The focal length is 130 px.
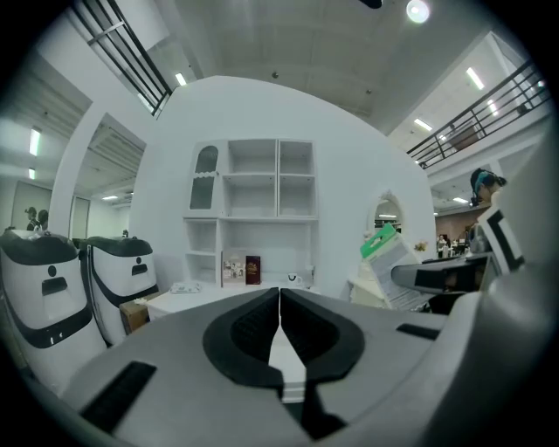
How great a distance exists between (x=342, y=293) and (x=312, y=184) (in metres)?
1.033

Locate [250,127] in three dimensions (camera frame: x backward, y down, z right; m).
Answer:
(-1.219, -1.027, -0.303)

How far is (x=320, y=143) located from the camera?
1.219m

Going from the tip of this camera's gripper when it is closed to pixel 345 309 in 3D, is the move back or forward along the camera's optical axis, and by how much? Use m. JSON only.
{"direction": "back", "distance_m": 0.042}

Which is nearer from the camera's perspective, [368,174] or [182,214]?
[182,214]

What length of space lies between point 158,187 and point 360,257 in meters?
2.276

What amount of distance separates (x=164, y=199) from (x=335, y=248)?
1.816 meters

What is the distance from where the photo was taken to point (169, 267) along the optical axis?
109.3 cm

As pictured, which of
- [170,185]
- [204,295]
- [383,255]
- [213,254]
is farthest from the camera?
[170,185]

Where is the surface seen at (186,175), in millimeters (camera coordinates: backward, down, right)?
(-1173, -498, -961)

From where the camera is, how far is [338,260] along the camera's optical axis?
3.662ft

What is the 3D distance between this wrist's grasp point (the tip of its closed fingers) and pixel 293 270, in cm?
105.9

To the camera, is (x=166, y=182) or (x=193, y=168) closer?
(x=193, y=168)

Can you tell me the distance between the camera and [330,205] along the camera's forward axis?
3.810ft

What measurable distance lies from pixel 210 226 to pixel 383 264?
123.3 centimetres

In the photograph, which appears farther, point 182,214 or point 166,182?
point 166,182

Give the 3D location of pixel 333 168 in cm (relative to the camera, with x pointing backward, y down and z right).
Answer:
(-119.7, -55.0, 54.2)

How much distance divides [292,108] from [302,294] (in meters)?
1.838

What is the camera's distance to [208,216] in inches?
34.41

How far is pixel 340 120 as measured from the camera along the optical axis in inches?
50.10

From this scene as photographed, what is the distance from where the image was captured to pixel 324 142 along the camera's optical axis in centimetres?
122.2

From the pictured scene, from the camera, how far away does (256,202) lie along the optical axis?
1.141 meters

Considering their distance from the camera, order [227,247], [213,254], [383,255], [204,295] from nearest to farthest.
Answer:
[383,255] → [204,295] → [213,254] → [227,247]

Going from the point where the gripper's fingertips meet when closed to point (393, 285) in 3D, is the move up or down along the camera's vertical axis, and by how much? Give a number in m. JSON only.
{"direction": "down", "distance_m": 0.040}

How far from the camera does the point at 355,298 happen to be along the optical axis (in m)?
0.970

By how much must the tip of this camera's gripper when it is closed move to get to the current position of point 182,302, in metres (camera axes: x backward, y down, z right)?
(-0.478, 0.399, -0.552)

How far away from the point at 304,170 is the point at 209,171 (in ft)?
2.725
